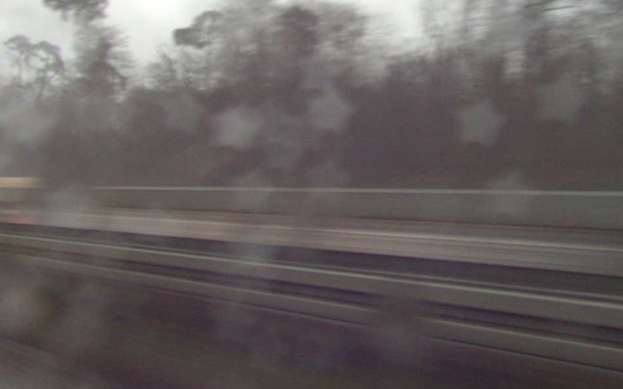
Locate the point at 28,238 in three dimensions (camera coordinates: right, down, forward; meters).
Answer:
(-3.27, 0.49, 7.44)

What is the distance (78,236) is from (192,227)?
9.36 feet

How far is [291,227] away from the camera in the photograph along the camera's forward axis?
4.65 m

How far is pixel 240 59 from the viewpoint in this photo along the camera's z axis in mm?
44682

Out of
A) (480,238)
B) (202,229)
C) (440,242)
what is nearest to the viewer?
(480,238)

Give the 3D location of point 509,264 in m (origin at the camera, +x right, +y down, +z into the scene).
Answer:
(1.26, 0.43, 4.21)

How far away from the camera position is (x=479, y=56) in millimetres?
40049

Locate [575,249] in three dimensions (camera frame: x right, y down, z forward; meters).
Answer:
(1.43, 0.29, 3.61)

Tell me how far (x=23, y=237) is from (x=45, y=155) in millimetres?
52630

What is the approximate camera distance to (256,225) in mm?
4813

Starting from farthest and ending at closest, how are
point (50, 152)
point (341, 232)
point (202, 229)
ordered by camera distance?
1. point (50, 152)
2. point (202, 229)
3. point (341, 232)

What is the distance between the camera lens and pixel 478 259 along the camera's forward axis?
13.9 feet

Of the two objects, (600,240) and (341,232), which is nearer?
(600,240)

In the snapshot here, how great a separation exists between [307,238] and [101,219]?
2569 mm

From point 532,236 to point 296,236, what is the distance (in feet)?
5.91

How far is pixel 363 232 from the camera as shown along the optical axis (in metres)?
4.17

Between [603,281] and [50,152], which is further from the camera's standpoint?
[50,152]

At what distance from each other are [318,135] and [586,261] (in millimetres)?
1875

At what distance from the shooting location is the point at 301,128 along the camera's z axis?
4627 mm

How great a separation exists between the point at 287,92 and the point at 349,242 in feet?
150

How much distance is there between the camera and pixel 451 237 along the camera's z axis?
390cm

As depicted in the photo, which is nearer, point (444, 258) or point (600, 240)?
point (600, 240)

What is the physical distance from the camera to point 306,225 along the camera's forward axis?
457 cm
